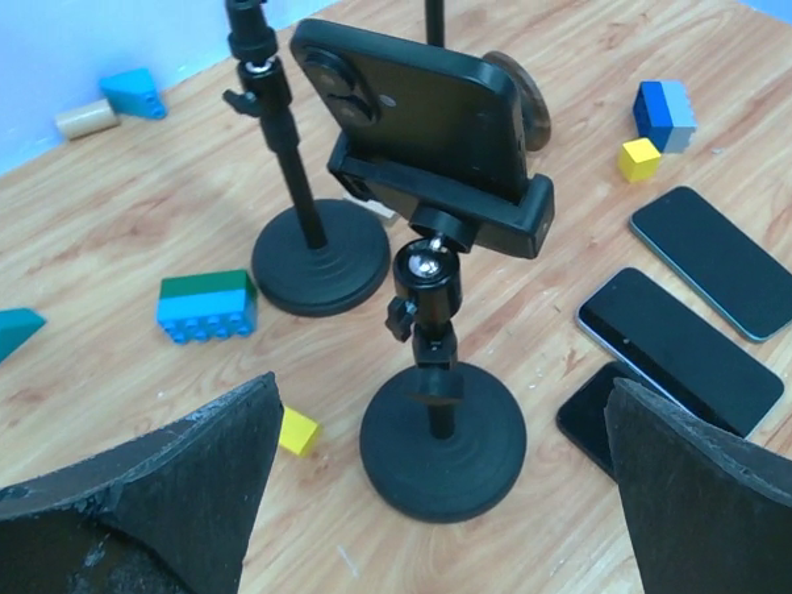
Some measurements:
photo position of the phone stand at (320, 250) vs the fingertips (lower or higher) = higher
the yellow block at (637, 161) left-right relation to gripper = right
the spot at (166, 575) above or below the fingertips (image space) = below
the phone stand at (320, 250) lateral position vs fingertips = 10 centimeters left
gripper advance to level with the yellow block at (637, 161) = 34 centimeters
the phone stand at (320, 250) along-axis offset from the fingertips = 25 centimeters
